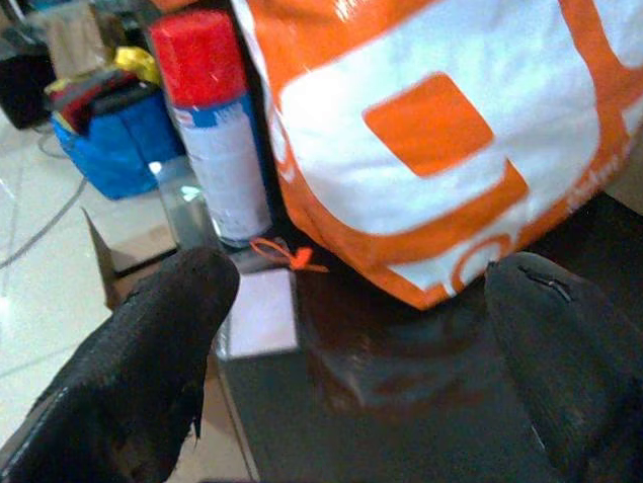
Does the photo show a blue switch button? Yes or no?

no

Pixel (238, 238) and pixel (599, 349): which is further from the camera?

pixel (238, 238)

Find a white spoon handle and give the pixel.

not in this picture

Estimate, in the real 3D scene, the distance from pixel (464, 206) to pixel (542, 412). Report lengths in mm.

214

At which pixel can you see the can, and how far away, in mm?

(216, 140), 316 millimeters

